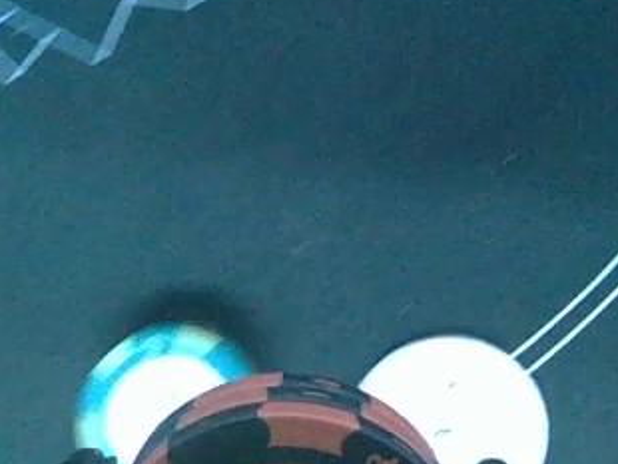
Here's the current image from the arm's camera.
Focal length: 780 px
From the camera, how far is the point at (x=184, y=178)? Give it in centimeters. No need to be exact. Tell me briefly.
Looks like 19 cm.
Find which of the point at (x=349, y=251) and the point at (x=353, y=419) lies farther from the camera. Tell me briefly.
The point at (x=349, y=251), by depth.
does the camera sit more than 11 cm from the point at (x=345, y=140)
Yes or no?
Yes.
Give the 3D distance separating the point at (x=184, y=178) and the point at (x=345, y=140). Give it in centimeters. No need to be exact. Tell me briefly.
approx 4 cm
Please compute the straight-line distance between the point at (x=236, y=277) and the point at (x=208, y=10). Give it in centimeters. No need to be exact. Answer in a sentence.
The distance is about 6 cm.
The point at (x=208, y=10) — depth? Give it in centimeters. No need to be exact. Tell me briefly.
Close to 18 cm.
